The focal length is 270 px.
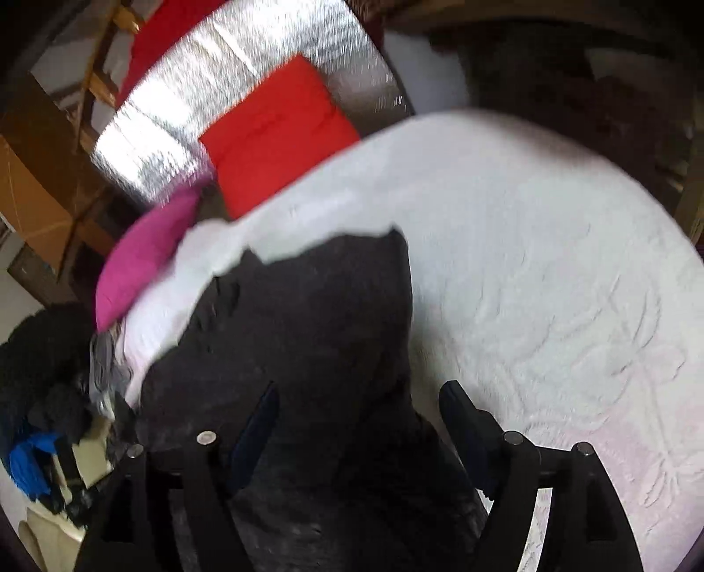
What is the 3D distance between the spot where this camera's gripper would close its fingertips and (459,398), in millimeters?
52

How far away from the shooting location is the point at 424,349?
0.19 metres

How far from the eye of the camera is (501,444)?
67mm

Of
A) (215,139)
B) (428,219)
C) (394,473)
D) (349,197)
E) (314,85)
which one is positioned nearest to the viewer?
(394,473)

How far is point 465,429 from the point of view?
0.08m

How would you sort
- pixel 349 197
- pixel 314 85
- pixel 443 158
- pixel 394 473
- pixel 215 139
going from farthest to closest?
1. pixel 215 139
2. pixel 314 85
3. pixel 349 197
4. pixel 443 158
5. pixel 394 473

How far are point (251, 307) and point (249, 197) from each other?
0.43 meters

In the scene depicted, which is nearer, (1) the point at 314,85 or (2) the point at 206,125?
(1) the point at 314,85

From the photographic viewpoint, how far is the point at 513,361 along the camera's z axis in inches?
6.06

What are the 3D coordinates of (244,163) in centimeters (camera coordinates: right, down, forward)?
(-29.1, -38.3, 58.8)

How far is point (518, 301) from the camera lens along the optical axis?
0.17m

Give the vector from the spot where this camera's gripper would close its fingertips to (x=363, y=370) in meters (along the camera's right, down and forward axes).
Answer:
(0.003, -0.001, 0.028)

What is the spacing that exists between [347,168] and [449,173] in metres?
0.21

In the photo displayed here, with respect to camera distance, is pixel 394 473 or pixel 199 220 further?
pixel 199 220

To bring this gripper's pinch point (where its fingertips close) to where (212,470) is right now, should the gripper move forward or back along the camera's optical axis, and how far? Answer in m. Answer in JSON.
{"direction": "back", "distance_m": 0.071}

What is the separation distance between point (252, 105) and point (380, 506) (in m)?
0.85

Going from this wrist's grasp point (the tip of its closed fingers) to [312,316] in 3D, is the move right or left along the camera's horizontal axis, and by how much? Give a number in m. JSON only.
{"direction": "left", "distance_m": 0.036}

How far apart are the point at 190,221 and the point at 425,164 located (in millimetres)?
642

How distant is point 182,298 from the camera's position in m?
0.50

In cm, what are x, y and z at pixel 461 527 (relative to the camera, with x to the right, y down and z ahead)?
(5.6, 11.6, 10.1)

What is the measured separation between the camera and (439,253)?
0.753ft

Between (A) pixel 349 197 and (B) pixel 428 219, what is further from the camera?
(A) pixel 349 197

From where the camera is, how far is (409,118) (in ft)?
2.25

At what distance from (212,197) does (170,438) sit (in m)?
0.82

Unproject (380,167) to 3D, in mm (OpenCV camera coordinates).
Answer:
(36, -217, 371)

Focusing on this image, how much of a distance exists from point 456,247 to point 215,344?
0.978 ft

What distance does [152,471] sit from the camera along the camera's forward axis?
0.177 feet
